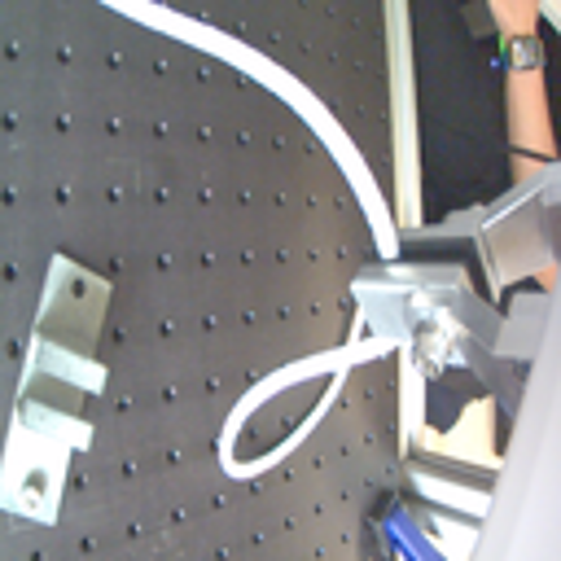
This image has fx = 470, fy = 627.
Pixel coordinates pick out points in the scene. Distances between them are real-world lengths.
As the crow flies, pixel (x=374, y=94) to pixel (x=344, y=479) is 20.2 cm.
Pixel (x=67, y=203) lies at a distance from pixel (x=260, y=155) of about 10.9 cm.
The estimated depth of pixel (x=291, y=67) from the camera is 27.0 cm.
The distance from pixel (x=291, y=67) to pixel (x=282, y=514) is 20.2 cm.
The distance from the camera to pixel (x=344, y=479) is 29.9 cm.
The depth of pixel (x=317, y=379) is 28.3 cm.
Between pixel (x=260, y=155) and pixel (x=67, y=203), the more distant from the lens is pixel (x=260, y=155).
